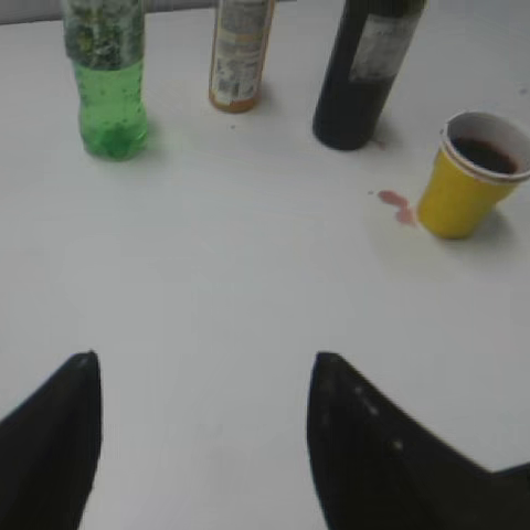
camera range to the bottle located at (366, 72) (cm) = 43.8
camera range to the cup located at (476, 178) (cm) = 38.5
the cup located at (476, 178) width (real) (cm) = 6.0
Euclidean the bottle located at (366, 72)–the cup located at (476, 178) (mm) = 123
